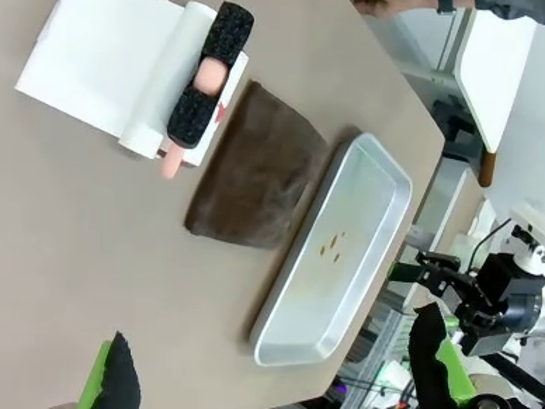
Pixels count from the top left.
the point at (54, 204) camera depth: 38 cm
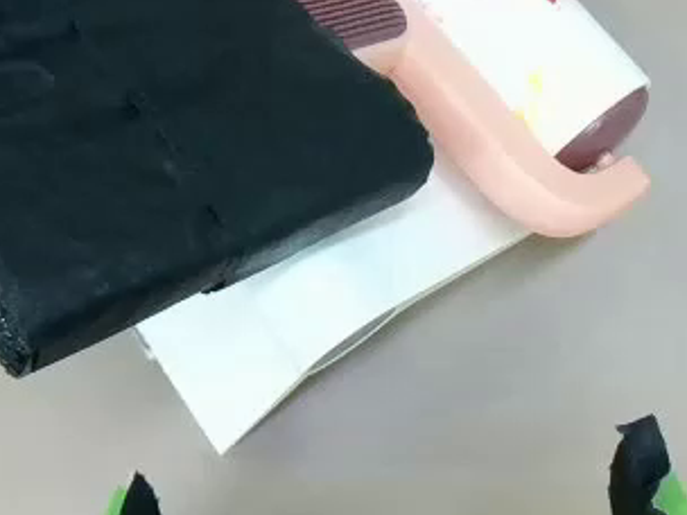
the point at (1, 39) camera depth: 12 cm
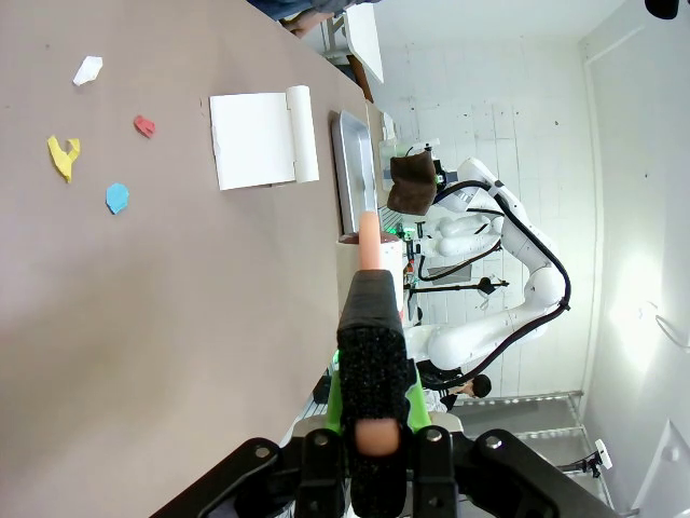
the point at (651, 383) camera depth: 231 cm
